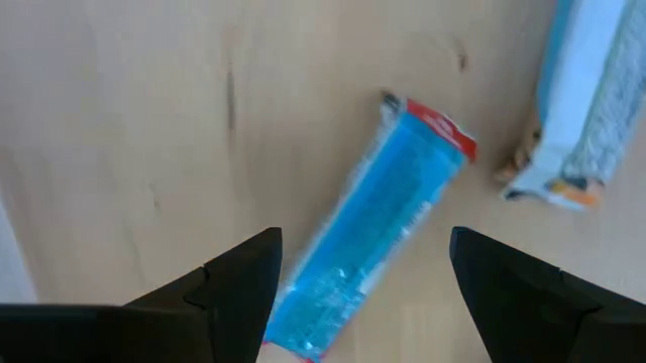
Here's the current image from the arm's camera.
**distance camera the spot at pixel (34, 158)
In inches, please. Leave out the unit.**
5.2

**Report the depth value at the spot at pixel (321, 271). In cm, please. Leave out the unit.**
12.6

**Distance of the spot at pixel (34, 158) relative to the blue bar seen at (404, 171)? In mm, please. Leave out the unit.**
148

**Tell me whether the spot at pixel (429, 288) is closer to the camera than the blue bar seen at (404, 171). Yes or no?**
No

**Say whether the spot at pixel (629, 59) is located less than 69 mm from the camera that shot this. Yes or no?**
No

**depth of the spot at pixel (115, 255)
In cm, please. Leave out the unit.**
14.4

